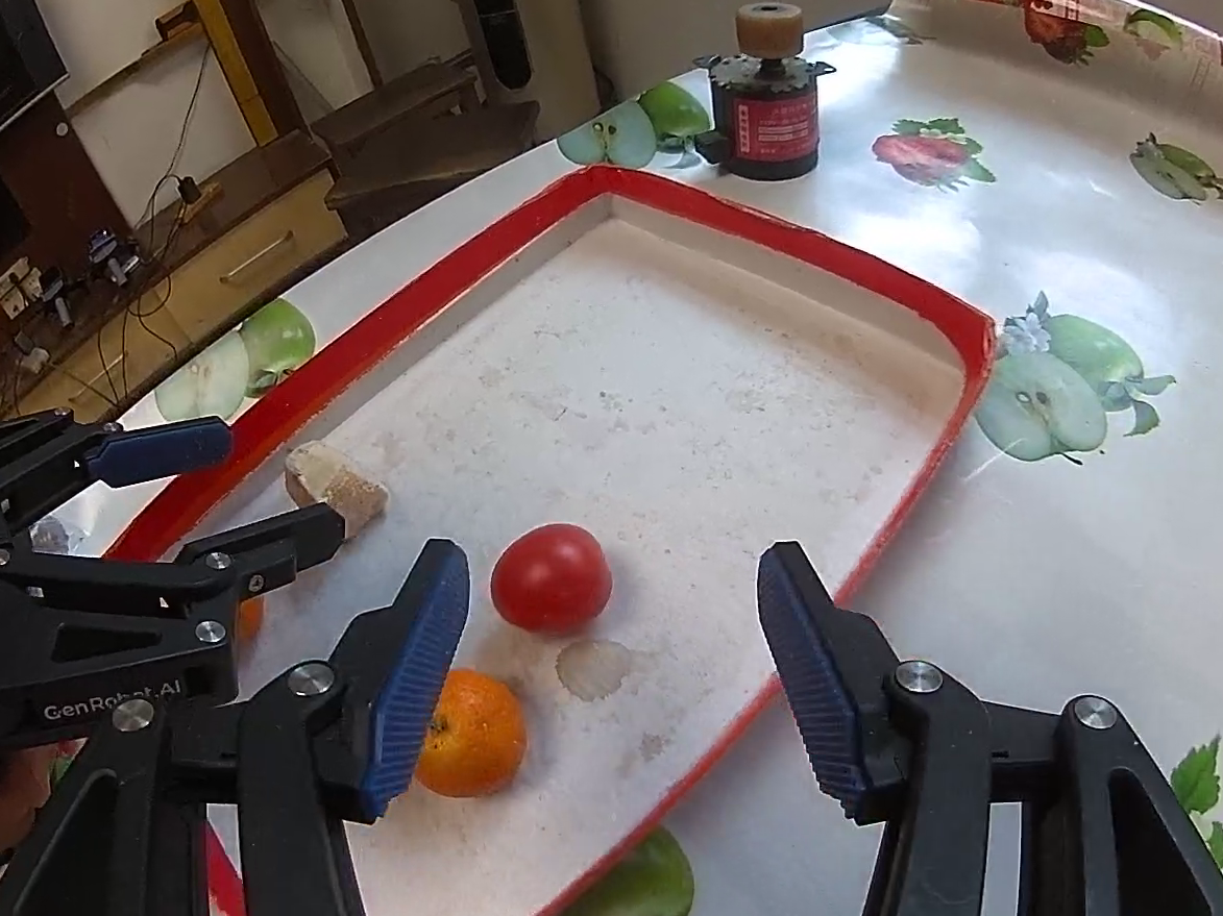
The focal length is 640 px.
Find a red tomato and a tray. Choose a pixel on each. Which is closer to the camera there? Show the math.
Red tomato: at (548, 585), depth: about 16.6 cm
Tray: at (670, 369), depth: about 24.4 cm
Depths: 16.6 < 24.4
Answer: red tomato
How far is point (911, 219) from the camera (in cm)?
28.5
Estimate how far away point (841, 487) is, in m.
0.20
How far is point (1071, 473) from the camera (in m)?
0.18
